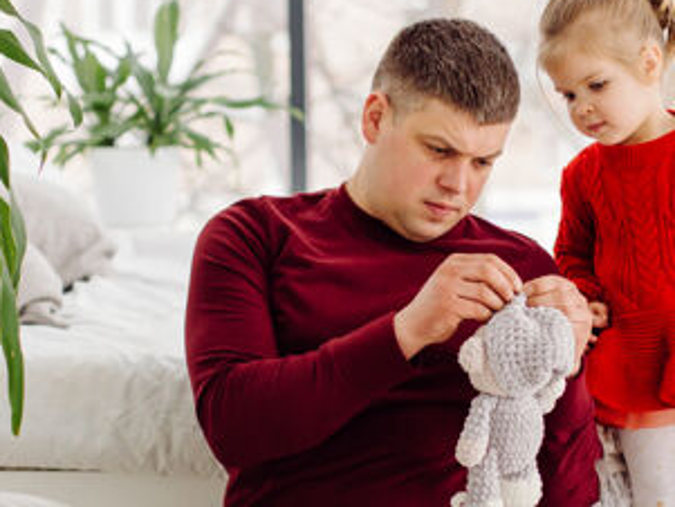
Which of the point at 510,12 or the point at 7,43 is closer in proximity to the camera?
the point at 7,43

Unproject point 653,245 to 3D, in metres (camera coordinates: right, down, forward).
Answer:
(0.41, -0.01, 2.27)

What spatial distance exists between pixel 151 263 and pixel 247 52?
2005mm

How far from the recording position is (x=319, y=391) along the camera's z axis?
1999mm

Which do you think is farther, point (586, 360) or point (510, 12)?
point (510, 12)

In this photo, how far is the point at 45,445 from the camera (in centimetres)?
240

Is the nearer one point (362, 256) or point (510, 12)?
point (362, 256)

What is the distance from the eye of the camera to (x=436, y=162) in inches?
82.5

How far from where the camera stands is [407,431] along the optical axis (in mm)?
2113

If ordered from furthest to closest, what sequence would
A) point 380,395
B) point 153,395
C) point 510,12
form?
1. point 510,12
2. point 153,395
3. point 380,395

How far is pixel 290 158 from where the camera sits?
489cm

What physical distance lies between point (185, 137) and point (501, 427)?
2683 mm

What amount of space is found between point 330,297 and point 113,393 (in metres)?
0.42

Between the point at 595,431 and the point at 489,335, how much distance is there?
1.22 feet

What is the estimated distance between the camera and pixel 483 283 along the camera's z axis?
1943 mm

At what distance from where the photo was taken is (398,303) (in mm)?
2147

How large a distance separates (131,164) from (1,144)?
2.31m

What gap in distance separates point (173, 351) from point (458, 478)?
0.56 m

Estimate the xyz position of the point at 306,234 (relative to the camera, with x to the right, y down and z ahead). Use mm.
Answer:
(-39, -24, 2219)

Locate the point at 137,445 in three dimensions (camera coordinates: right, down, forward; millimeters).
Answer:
(-269, 259, 2386)

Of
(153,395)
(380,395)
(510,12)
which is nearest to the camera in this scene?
(380,395)

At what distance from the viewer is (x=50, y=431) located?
240 cm

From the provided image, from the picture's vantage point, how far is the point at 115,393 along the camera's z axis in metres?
2.41
